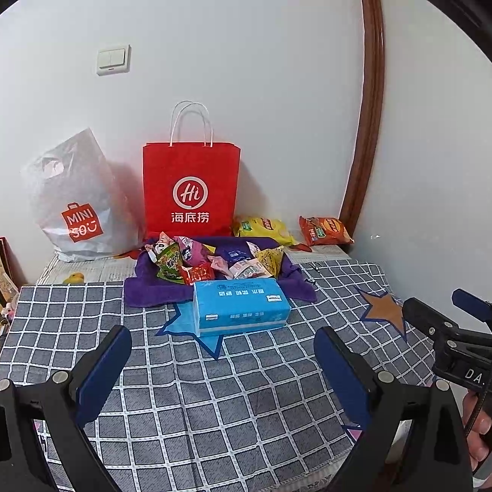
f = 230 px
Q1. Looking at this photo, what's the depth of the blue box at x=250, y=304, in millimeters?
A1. roughly 369 millimeters

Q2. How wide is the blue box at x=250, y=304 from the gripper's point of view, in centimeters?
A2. roughly 9.3 centimeters

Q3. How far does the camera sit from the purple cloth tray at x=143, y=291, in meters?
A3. roughly 0.408 meters

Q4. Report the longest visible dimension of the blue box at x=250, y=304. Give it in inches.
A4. roughly 6.3 inches

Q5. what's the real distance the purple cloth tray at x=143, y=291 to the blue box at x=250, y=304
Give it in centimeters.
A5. roughly 19.4 centimeters

